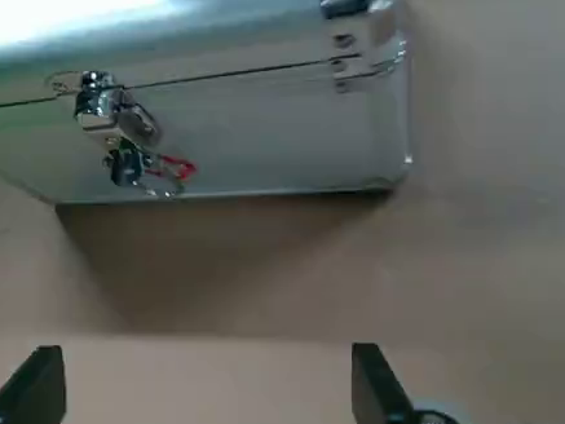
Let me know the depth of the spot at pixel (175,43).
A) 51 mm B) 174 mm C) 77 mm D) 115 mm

B

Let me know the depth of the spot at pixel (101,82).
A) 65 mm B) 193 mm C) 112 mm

B

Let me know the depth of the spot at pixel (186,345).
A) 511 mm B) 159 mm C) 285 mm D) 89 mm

C

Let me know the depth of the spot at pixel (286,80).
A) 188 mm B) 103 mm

A

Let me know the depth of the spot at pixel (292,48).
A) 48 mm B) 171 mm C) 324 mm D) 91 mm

B

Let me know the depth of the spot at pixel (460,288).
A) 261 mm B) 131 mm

A

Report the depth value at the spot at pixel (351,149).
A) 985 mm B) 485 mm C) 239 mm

C

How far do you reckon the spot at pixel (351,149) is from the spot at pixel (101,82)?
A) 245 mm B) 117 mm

B

